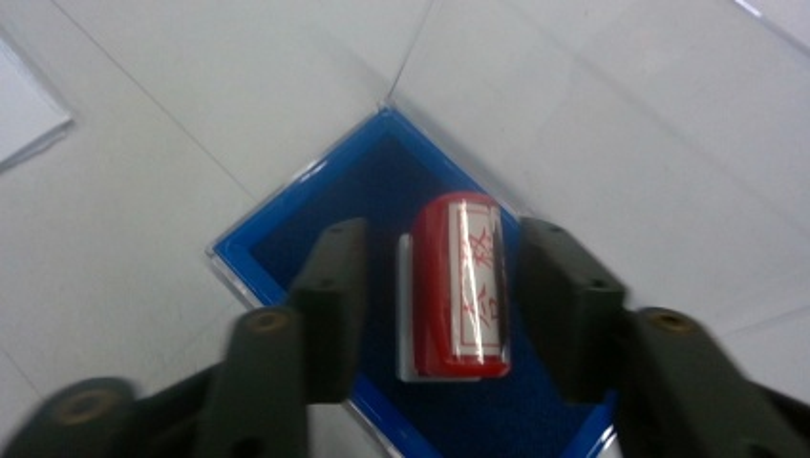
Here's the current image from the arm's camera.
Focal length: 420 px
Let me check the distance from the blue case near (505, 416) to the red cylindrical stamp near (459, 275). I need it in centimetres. 6.8 cm
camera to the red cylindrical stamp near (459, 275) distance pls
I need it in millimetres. 88 mm
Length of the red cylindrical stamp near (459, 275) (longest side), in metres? 0.045 m
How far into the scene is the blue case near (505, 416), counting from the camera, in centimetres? 13.0 cm
